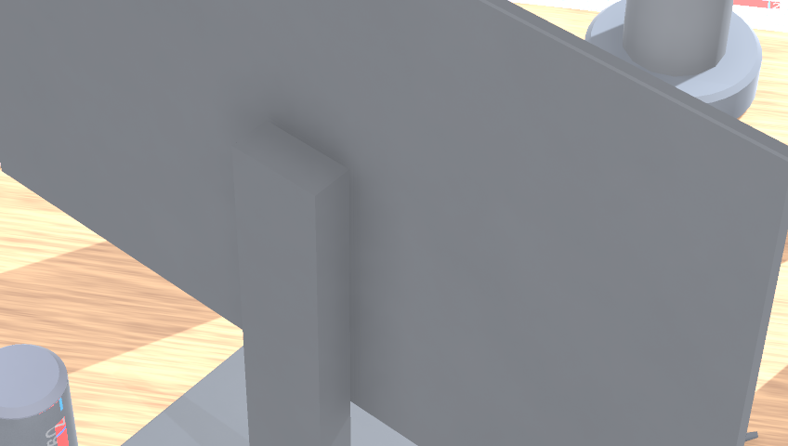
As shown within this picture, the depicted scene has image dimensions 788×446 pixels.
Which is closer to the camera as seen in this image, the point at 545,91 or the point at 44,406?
the point at 545,91

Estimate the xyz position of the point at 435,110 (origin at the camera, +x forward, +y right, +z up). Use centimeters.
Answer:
(93.7, 1.9, 5.1)

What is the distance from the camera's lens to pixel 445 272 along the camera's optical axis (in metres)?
1.002

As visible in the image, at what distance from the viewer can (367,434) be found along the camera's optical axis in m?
1.236

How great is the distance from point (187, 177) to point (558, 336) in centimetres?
25.2

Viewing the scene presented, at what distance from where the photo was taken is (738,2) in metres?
2.683

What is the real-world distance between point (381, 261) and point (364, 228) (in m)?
0.020

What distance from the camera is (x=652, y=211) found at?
875 millimetres

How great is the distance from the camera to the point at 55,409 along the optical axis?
3.600ft

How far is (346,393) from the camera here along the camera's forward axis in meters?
1.118

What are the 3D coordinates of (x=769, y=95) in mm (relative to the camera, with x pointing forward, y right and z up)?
(1479, 269, 92)

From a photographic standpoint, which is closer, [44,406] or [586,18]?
[44,406]

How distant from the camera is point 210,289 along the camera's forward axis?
116.6cm

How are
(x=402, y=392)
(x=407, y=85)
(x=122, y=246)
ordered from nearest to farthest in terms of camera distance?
(x=407, y=85) < (x=402, y=392) < (x=122, y=246)

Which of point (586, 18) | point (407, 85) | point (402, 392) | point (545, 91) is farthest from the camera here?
point (586, 18)

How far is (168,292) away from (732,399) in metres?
0.518

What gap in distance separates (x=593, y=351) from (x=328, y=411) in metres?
0.205

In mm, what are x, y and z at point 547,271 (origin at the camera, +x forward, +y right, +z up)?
(947, 71, -22)

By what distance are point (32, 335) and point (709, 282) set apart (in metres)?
0.563

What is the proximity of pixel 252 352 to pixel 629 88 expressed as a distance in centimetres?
34.8

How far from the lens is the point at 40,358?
1111 millimetres

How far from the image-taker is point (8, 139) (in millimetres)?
1230
